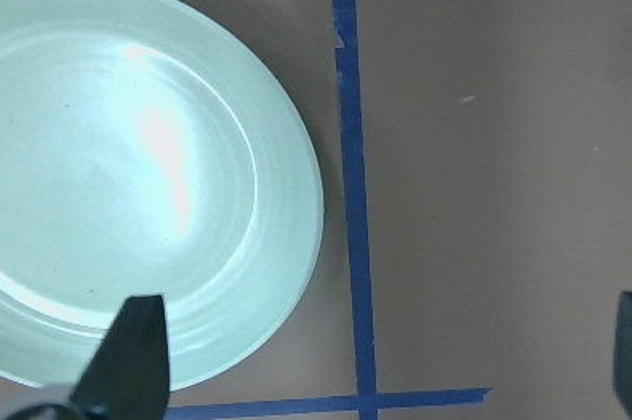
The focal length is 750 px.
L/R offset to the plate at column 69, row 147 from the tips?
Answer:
12.9 centimeters left
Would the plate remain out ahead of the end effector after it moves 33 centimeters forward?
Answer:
no
